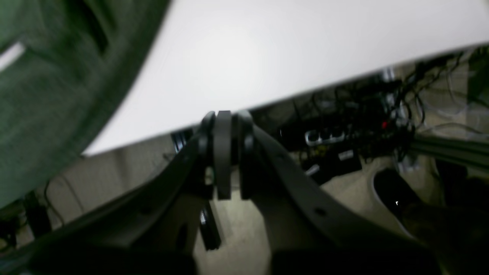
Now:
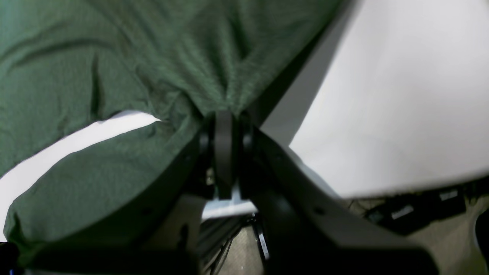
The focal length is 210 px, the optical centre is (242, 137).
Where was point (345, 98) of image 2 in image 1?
[211, 35]
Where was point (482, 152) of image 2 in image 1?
[301, 80]
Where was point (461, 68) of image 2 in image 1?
[291, 13]
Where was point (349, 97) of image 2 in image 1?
[215, 34]
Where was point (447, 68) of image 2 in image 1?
[282, 13]
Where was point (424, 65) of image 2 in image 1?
[267, 10]
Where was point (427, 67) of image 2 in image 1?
[269, 11]
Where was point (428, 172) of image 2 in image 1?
[267, 96]
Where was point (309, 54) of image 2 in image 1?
out of view
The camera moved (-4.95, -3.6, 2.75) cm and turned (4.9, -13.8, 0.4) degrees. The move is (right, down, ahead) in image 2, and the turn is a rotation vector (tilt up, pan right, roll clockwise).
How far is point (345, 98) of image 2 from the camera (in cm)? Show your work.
Match in image 1: (211, 35)
Lens distortion: small
Corrected for the turn = (211, 35) rotated by (-4.9, 13.8, -0.4) degrees = (261, 57)
Shift in x = 261 - 345 = -84 px
Pixels from centre = 261 - 242 = 19 px
Depth = (focal length × move right - pixels from centre × move ahead) / shift = (210 × (-4.95) - 19 × 2.75) / (-84) = (-1039.5 - 52.25) / (-84) = -1091.75 / (-84) = 13.0 cm
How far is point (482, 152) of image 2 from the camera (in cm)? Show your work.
Match in image 1: (301, 80)
Lens distortion: too large to triangulate
Estimated depth ≈ 10.6 cm
